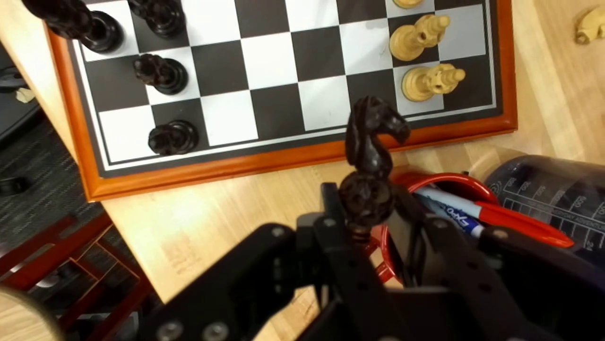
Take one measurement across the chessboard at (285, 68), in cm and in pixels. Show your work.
Actual size ≈ 37.2 cm
Endpoints: (66, 104), (512, 31)
Apparent size = √((512 - 66)² + (104 - 31)²) = 452 px
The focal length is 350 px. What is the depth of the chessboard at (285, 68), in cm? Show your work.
Depth = focal length · actual size / apparent size = 350 · 37.2 / 452 = 28.8 cm
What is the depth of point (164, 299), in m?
0.32
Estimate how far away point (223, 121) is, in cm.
28.1
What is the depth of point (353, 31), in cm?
27.9
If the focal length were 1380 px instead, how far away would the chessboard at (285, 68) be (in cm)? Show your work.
Depth = focal length · actual size / apparent size = 1380 · 37.2 / 452 = 113.6 cm
